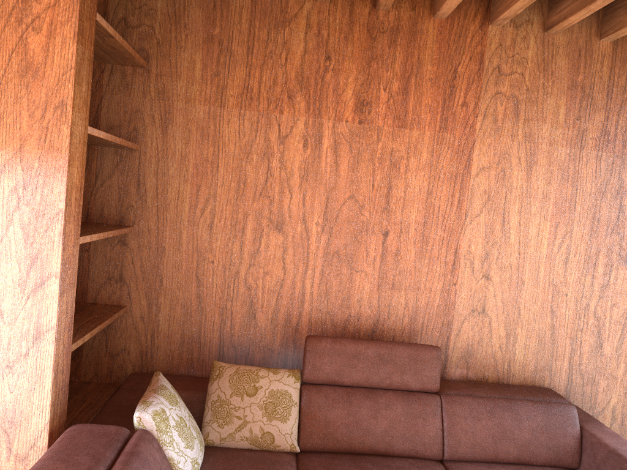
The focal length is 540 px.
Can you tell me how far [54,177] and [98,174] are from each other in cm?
85

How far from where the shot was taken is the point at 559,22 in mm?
2502

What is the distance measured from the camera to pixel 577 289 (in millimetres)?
2741

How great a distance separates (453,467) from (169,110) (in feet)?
6.64

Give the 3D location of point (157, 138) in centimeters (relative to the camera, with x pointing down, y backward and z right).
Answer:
(-46, -253, -77)

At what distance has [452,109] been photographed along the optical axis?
262cm

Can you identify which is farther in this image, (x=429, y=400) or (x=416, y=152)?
(x=416, y=152)

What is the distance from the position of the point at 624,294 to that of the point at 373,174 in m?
1.43

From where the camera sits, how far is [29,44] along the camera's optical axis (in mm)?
1661

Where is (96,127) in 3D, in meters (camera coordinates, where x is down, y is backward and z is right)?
(-0.51, -2.50, -1.04)

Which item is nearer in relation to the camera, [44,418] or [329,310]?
[44,418]

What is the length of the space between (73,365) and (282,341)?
3.25 ft

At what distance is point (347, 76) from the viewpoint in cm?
257

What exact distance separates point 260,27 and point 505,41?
1176mm

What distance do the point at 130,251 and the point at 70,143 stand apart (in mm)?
941

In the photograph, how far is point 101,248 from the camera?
2.54 metres

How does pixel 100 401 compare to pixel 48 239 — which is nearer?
pixel 48 239

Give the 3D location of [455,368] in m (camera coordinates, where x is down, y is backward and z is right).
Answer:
(0.65, -2.72, 0.67)

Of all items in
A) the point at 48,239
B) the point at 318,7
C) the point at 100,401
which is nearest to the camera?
the point at 48,239

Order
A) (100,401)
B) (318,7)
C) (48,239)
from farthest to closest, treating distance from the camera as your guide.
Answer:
1. (318,7)
2. (100,401)
3. (48,239)

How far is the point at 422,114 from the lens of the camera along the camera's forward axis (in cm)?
262

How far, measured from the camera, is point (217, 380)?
235cm

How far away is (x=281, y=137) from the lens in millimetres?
2570
